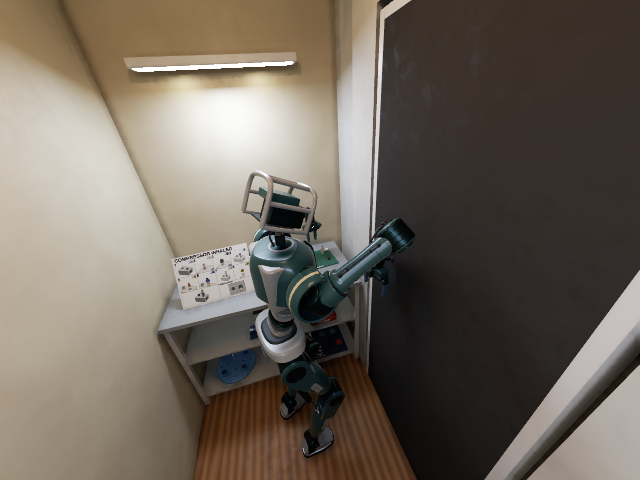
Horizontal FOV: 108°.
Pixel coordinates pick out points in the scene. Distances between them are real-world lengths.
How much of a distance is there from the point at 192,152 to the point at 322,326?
136.7 cm

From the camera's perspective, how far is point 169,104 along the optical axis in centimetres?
124.9

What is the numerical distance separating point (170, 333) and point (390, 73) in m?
1.60

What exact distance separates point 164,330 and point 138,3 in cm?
156.4

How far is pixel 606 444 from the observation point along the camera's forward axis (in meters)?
0.41

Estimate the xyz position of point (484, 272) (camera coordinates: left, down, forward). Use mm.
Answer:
(-411, 81, 581)

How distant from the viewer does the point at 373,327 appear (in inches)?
56.41

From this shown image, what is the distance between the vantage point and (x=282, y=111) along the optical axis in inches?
55.24

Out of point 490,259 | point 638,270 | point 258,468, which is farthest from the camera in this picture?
point 258,468

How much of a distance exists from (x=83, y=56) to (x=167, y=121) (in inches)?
15.23

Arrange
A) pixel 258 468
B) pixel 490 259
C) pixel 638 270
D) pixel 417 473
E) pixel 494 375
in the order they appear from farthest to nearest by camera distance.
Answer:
1. pixel 258 468
2. pixel 417 473
3. pixel 494 375
4. pixel 490 259
5. pixel 638 270

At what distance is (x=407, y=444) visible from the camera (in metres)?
1.27

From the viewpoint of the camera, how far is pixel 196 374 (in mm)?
1613

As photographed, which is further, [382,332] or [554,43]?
[382,332]

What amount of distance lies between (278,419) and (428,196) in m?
1.66

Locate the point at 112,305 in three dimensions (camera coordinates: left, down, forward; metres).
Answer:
(0.855, 0.270, 0.959)

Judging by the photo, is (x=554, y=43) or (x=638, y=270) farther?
(x=554, y=43)

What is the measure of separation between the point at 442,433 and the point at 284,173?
1.55m

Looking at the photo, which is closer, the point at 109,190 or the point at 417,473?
the point at 109,190

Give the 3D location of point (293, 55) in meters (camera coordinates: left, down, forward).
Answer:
(0.138, -0.959, 1.209)

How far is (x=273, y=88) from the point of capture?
1339 millimetres

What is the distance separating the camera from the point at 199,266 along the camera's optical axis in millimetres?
1369

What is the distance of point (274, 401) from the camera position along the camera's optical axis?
5.327 feet
